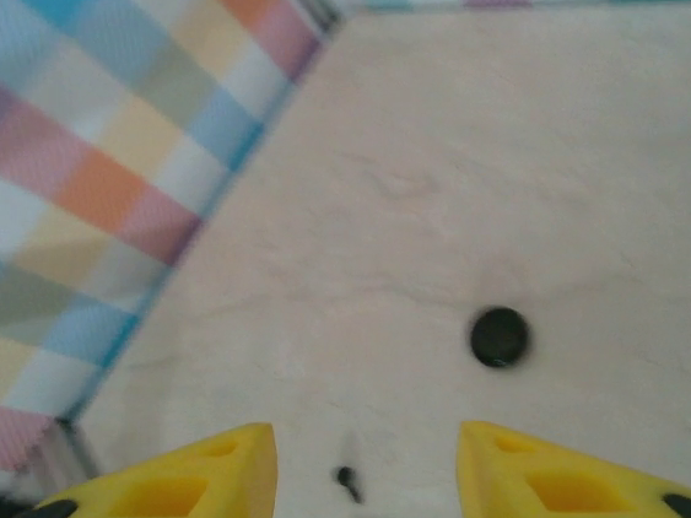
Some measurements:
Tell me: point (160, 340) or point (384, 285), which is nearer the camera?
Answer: point (384, 285)
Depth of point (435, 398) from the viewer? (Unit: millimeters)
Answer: roughly 391 mm
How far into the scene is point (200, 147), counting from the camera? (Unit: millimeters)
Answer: roughly 711 mm
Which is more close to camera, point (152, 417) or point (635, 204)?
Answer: point (635, 204)
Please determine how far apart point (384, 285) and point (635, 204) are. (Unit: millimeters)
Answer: roughly 224 mm
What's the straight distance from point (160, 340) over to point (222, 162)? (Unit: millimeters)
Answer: roughly 283 mm
